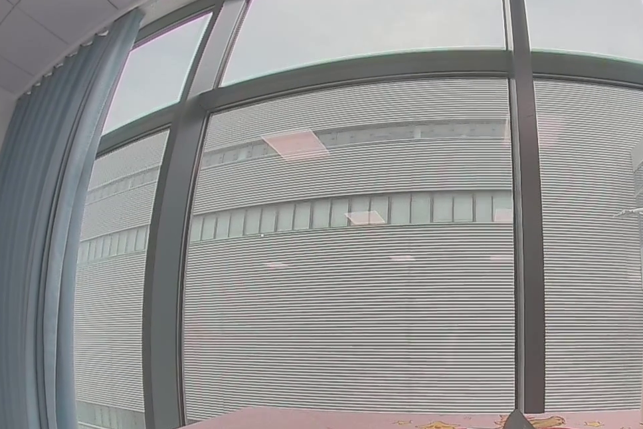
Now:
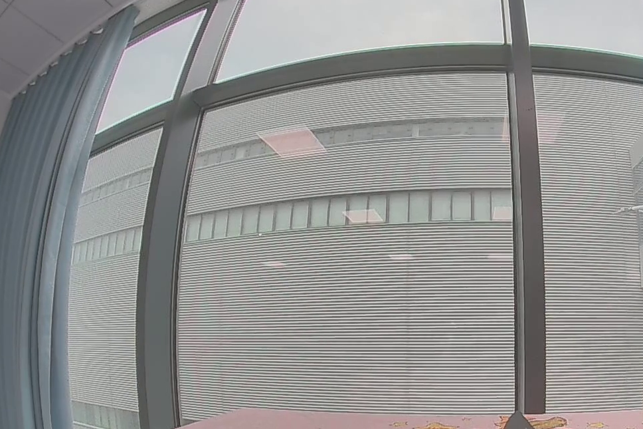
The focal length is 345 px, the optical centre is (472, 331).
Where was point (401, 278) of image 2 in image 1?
[404, 279]
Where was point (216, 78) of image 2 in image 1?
[222, 81]
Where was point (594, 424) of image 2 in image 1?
[592, 422]
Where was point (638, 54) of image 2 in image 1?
[637, 59]
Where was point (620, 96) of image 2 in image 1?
[619, 100]
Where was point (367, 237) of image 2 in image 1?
[369, 239]
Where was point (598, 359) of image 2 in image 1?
[597, 359]
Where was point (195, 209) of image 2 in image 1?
[200, 209]
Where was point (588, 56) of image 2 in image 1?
[589, 61]
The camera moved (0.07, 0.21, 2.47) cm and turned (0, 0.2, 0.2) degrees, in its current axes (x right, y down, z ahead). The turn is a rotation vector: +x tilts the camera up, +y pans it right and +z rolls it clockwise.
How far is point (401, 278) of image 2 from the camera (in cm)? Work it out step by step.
In image 1: (404, 279)
Lens distortion: small
With the camera's turn undone = (404, 279) rotated by (0, -0.2, -0.2) degrees = (403, 279)
Shift in x = 403 - 401 = 2 px, too small to triangulate
Depth by eye ≈ 118.4 cm
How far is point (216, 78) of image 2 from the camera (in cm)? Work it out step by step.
In image 1: (222, 81)
Lens distortion: too large to triangulate
Depth by eye ≈ 122.6 cm
